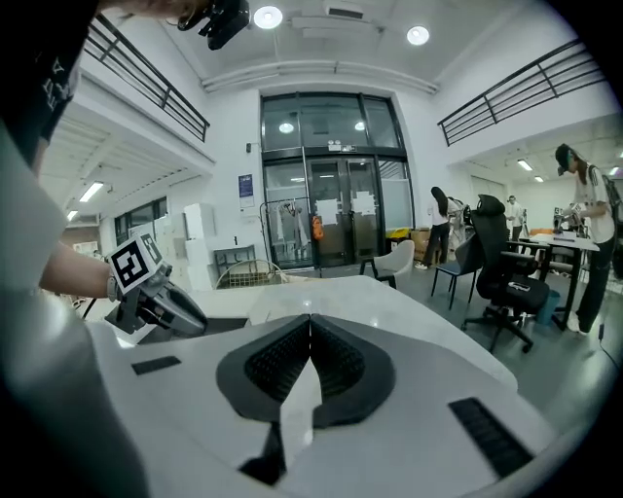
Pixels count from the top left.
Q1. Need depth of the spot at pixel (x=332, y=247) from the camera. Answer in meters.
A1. roughly 3.154 meters

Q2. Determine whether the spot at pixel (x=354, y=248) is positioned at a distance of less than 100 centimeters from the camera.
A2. no

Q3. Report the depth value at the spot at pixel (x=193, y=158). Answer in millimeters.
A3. roughly 1911 millimeters

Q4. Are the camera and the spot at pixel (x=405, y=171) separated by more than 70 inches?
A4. yes

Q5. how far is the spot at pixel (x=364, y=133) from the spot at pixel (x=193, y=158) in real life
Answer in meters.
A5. roughly 3.658 meters

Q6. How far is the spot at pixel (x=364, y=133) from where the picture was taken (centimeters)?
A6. roughly 295.5 centimeters

